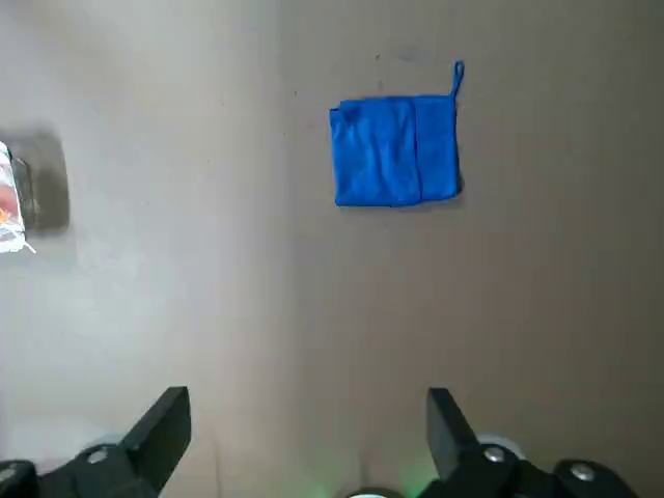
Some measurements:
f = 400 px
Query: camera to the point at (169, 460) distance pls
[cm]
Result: 12.3 cm.
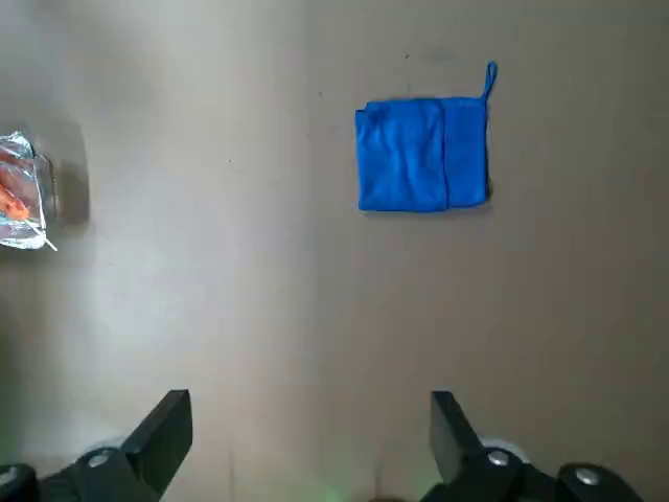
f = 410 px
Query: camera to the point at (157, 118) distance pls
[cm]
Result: 56.2 cm.
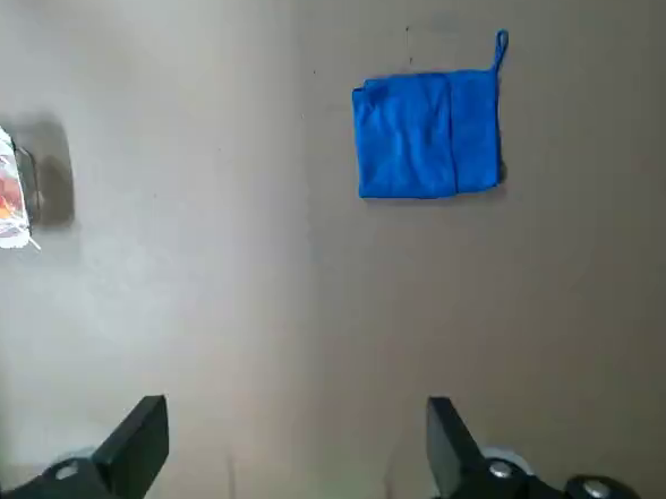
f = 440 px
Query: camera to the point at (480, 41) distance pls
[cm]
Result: 51.6 cm.
